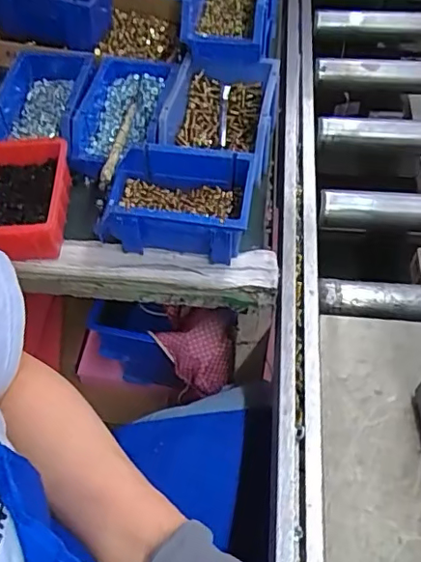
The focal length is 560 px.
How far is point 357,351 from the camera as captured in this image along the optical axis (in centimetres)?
56.2

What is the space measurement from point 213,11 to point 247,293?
0.420 meters

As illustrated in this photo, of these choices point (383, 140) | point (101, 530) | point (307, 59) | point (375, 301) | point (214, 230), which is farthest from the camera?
point (307, 59)

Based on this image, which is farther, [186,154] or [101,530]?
[186,154]

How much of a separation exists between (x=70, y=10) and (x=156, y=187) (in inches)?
12.27

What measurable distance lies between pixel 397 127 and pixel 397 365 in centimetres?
39.6

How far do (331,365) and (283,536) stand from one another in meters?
0.171

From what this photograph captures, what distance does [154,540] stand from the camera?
333mm

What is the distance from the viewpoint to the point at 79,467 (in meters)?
0.366

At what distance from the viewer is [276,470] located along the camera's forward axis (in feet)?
1.631

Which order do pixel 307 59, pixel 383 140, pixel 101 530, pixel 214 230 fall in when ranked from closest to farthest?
1. pixel 101 530
2. pixel 214 230
3. pixel 383 140
4. pixel 307 59

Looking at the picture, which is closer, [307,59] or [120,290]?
[120,290]

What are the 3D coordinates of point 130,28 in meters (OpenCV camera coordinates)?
(-0.116, -0.365, 0.814)

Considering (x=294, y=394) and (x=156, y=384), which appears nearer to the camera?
(x=294, y=394)

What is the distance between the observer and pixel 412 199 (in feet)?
2.355

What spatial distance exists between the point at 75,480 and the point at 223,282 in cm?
27.7

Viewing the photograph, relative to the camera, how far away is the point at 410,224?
0.719m

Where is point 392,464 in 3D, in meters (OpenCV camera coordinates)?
(0.162, 0.163, 0.492)

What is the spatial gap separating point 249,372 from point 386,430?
0.745 ft

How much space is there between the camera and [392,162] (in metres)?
0.846

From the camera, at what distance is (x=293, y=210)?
69.0 cm

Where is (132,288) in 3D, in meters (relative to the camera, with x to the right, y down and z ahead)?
(-0.083, 0.008, 0.594)

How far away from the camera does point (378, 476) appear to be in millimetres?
486
